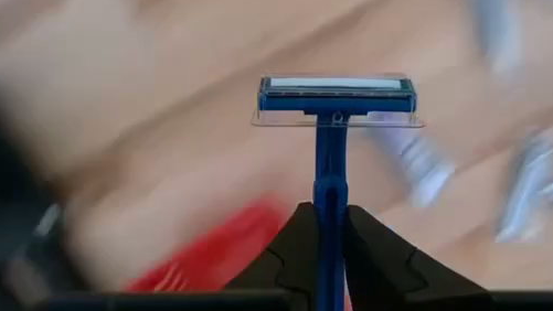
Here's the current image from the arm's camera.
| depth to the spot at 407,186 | 25.9cm |
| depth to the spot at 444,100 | 24.6cm |
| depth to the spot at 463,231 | 26.4cm |
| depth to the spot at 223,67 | 24.9cm |
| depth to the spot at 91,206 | 27.5cm |
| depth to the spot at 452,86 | 24.3cm |
